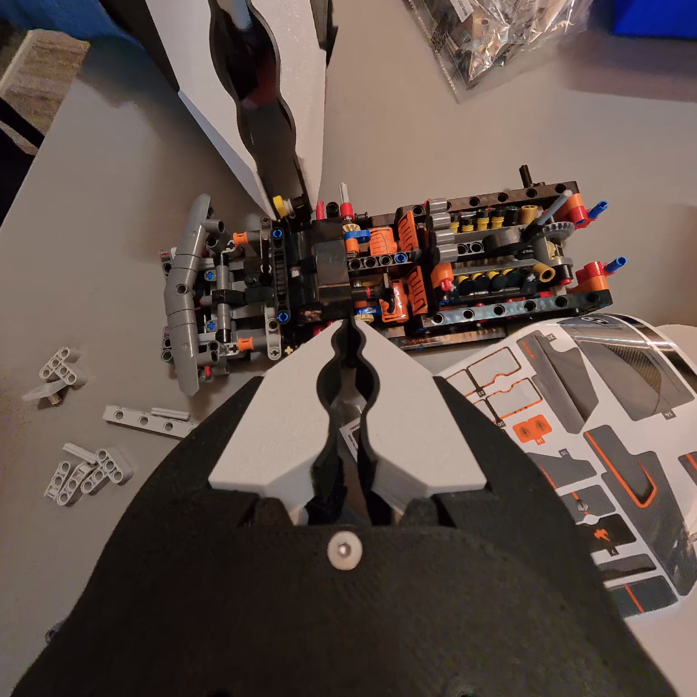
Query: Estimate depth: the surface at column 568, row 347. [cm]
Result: 14.8 centimeters
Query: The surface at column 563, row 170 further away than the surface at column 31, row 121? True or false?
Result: False
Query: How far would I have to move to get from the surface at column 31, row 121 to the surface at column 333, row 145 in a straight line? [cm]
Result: 176.1 centimeters
